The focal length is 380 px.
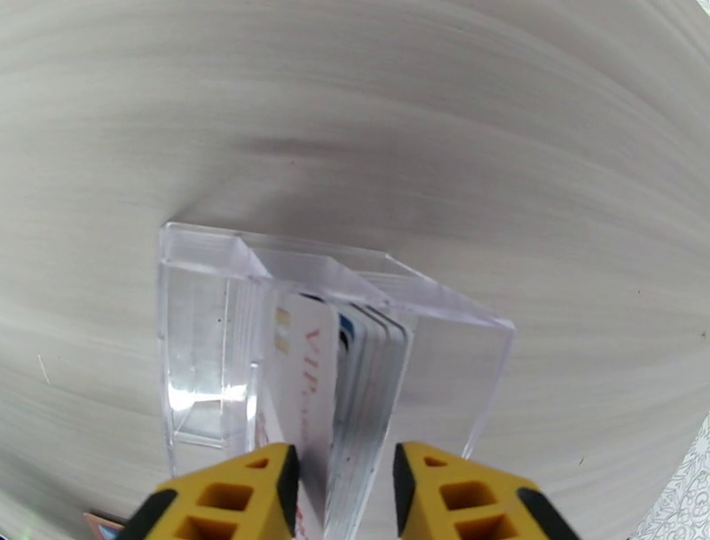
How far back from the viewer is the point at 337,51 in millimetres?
125

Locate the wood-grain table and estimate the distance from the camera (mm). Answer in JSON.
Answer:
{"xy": [373, 107], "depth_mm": 133}

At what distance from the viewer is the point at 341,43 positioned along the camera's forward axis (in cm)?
12.5

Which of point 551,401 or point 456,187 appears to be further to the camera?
point 551,401

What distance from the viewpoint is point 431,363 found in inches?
6.44

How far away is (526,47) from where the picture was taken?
132 millimetres

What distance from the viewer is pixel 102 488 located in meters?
0.164

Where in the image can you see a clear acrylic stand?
(200,337)

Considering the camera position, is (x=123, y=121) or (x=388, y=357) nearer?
(x=388, y=357)

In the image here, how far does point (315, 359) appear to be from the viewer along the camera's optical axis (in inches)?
3.07

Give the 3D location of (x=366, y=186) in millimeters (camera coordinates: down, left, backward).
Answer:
(-34, -5, -141)

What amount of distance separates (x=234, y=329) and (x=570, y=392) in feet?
0.603

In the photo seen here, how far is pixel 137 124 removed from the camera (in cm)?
12.2

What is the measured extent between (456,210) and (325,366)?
3.85 inches

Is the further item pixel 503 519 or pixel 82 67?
pixel 82 67

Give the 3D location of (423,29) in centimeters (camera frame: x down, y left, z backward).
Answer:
(-10.1, -2.9, -12.6)

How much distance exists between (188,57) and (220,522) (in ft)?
0.501

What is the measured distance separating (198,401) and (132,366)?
0.036m

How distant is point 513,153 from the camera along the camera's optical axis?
144mm
